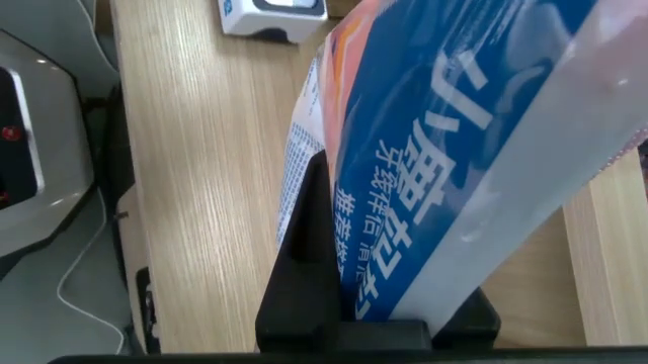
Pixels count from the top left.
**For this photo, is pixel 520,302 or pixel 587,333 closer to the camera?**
pixel 587,333

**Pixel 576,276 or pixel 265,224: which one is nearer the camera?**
pixel 576,276

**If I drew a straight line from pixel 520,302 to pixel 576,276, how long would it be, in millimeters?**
116

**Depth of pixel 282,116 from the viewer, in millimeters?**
341

